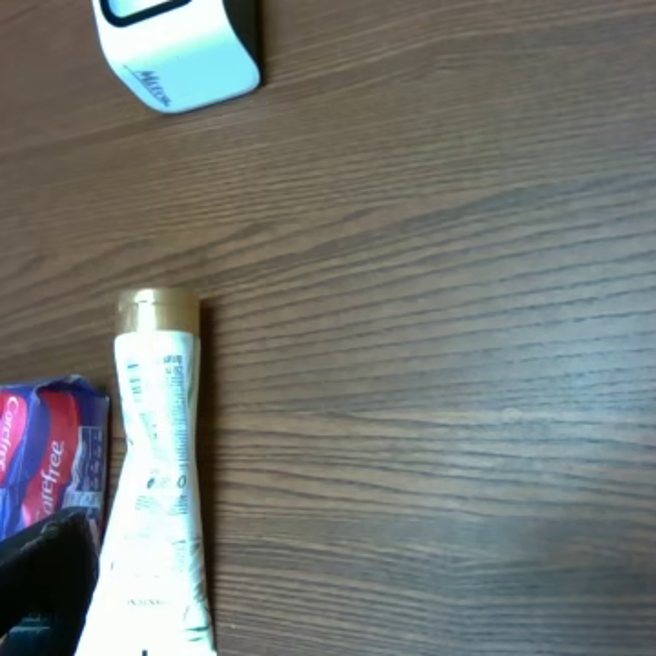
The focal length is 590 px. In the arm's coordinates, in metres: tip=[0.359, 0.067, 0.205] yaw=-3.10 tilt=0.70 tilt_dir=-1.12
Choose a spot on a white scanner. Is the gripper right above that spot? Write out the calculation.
White scanner: at (177, 42)
Where the gripper would land: (513, 478)
Error right in the picture ≈ -0.183 m
Error up in the picture ≈ 0.251 m
Picture right, in the arm's axes = (cos(yaw), sin(yaw)) = (cos(-3.10), sin(-3.10)) = (-0.999, -0.042)
Picture up, in the arm's axes = (-sin(yaw), cos(yaw)) = (0.042, -0.999)
Move = error right × picture right + error up × picture up = -0.183 × (-0.999, -0.042) + 0.251 × (0.042, -0.999) = (0.193, -0.243) m
Goal = tip + move = (0.359, 0.067) + (0.193, -0.243) = (0.552, -0.176) m
Distance to move = √(0.193² + (-0.243)²) = 0.310 m
Lined up (within 0.02 m)? 0.310 ≥ 0.02, so no
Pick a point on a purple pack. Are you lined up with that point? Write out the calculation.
Purple pack: at (4, 443)
Where the gripper would land: (513, 478)
Error right in the picture ≈ -0.274 m
Error up in the picture ≈ 0.013 m
Picture right, in the arm's axes = (cos(yaw), sin(yaw)) = (cos(-3.10), sin(-3.10)) = (-0.999, -0.042)
Picture up, in the arm's axes = (-sin(yaw), cos(yaw)) = (0.042, -0.999)
Move = error right × picture right + error up × picture up = -0.274 × (-0.999, -0.042) + 0.013 × (0.042, -0.999) = (0.274, -0.001) m
Goal = tip + move = (0.359, 0.067) + (0.274, -0.001) = (0.633, 0.066) m
Distance to move = √(0.274² + (-0.001)²) = 0.274 m
Lined up (within 0.02 m)? 0.274 ≥ 0.02, so no
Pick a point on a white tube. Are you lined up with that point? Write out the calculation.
White tube: at (150, 620)
Where the gripper would land: (513, 478)
Error right in the picture ≈ -0.186 m
Error up in the picture ≈ -0.076 m
Picture right, in the arm's axes = (cos(yaw), sin(yaw)) = (cos(-3.10), sin(-3.10)) = (-0.999, -0.042)
Picture up, in the arm's axes = (-sin(yaw), cos(yaw)) = (0.042, -0.999)
Move = error right × picture right + error up × picture up = -0.186 × (-0.999, -0.042) + (-0.076) × (0.042, -0.999) = (0.183, 0.084) m
Goal = tip + move = (0.359, 0.067) + (0.183, 0.084) = (0.542, 0.151) m
Distance to move = √(0.183² + 0.084²) = 0.201 m
Lined up (within 0.02 m)? 0.201 ≥ 0.02, so no
